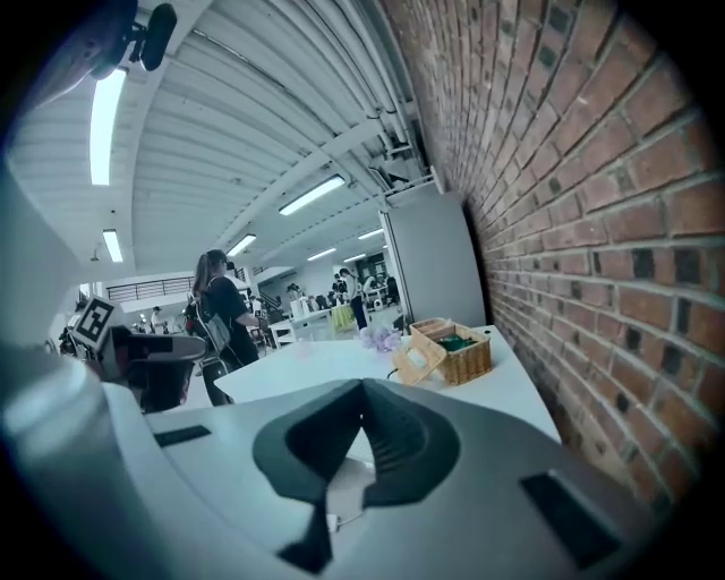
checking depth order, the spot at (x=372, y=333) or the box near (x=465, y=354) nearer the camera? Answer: The box near (x=465, y=354) is closer to the camera.
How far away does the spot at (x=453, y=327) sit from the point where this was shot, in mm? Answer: That's 537 millimetres.
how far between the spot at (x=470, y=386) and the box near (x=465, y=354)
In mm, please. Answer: Close to 82 millimetres.
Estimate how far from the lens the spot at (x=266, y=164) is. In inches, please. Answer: About 70.1 inches from the camera.
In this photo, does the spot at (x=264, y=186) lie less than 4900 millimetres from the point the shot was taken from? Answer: Yes.
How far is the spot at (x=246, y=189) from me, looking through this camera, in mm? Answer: Roughly 2084 millimetres from the viewpoint.
